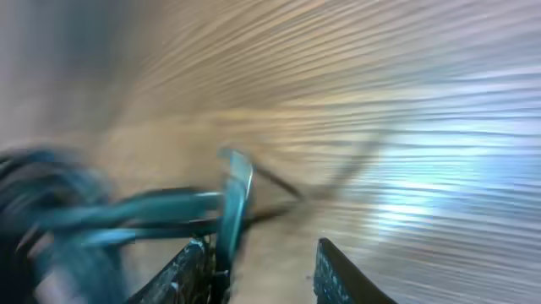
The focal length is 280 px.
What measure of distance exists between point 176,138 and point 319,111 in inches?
6.90

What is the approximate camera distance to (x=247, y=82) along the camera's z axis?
276 mm

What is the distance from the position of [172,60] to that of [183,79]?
0.141 feet

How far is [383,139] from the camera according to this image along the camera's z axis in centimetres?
19.5

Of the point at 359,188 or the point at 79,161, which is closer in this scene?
the point at 359,188

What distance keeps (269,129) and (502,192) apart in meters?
0.169

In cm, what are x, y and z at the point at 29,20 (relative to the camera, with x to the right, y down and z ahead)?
(-62.5, -34.0, 71.2)

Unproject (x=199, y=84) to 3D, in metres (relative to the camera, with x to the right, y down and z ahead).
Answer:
(-0.078, -0.076, 0.315)

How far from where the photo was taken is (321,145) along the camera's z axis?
0.719ft

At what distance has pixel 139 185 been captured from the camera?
1.107ft

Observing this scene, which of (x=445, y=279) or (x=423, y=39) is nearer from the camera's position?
(x=445, y=279)

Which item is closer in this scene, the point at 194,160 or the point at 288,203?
the point at 288,203

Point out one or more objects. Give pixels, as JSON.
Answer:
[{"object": "cables", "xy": [161, 210]}]

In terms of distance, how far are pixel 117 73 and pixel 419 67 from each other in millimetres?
422

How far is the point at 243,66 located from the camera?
28.4 centimetres

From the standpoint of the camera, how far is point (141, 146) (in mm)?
351

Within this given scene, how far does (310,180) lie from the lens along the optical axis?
21.8 centimetres

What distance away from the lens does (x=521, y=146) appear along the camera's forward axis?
15.4 centimetres
